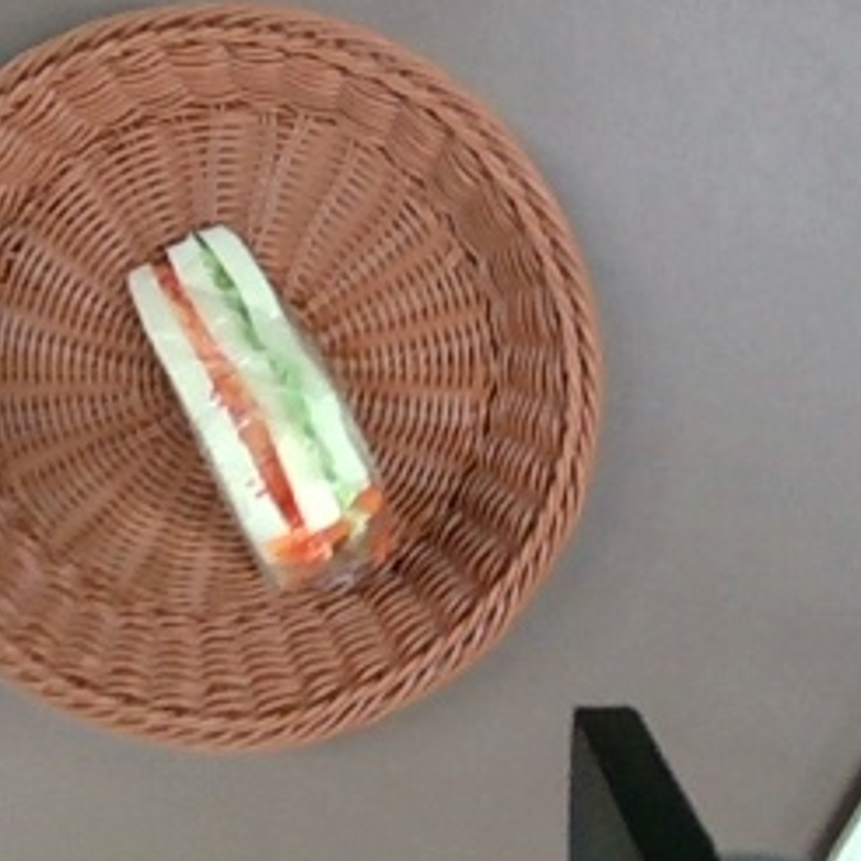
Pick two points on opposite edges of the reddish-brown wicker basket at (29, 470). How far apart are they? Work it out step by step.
Real size ≈ 29.1 cm
Opposite edges: (222, 5), (222, 747)
Size in the image = 747 - 5 = 742 px
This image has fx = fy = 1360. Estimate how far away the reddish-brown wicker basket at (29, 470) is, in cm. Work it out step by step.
Distance = focal length * real size / size in the image = 1360 * 29.1 / 742 = 53.3 cm
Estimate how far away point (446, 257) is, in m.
0.56
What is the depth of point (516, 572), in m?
0.53
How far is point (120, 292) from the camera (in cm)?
55.8
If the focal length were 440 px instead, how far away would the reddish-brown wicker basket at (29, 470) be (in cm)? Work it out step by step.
Distance = focal length * real size / size in the image = 440 * 29.1 / 742 = 17.3 cm
